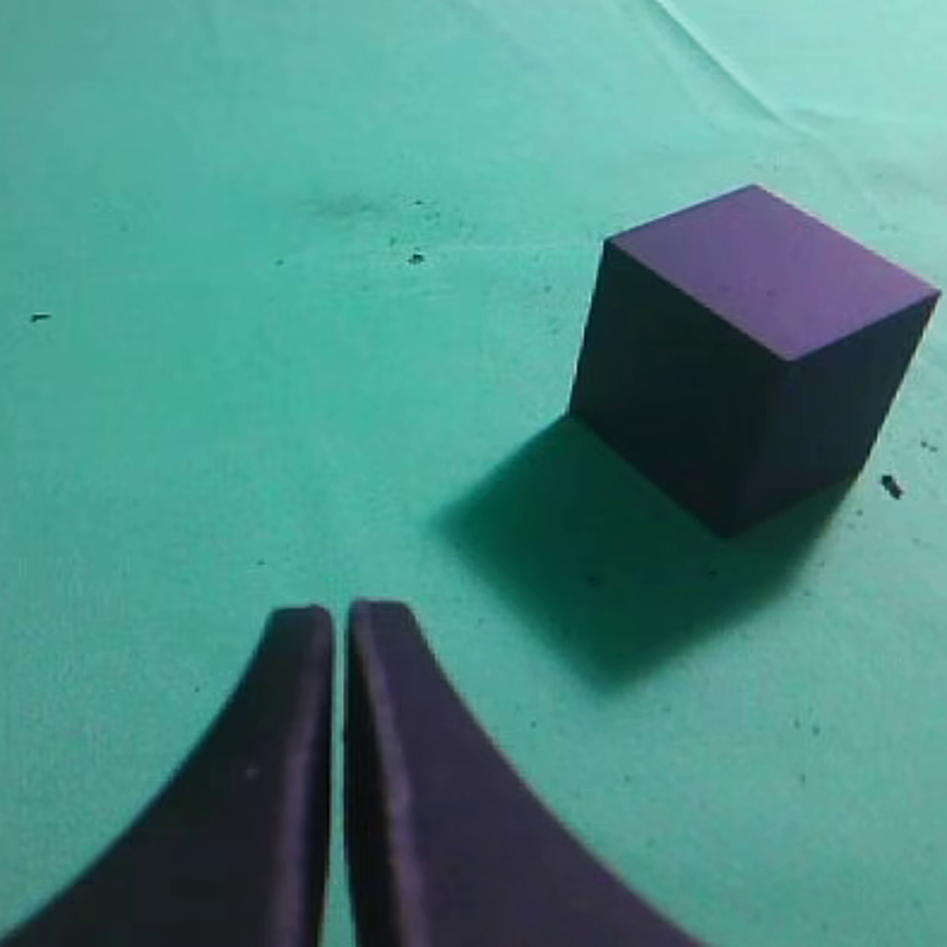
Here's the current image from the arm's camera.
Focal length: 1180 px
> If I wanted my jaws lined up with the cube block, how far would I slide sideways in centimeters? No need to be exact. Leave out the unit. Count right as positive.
10
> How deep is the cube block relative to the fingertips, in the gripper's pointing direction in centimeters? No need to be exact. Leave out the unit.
16
